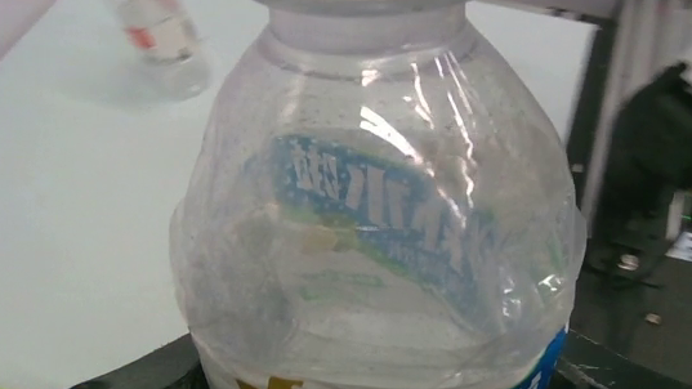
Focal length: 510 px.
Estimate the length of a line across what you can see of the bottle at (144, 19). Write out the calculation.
Actual size ≈ 6.2 cm
Endpoints: (124, 30), (179, 1)
Apparent size = √((179 - 124)² + (30 - 1)²) = 62 px
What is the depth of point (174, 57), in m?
0.535
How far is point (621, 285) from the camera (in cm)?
45.9
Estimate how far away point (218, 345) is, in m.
0.085
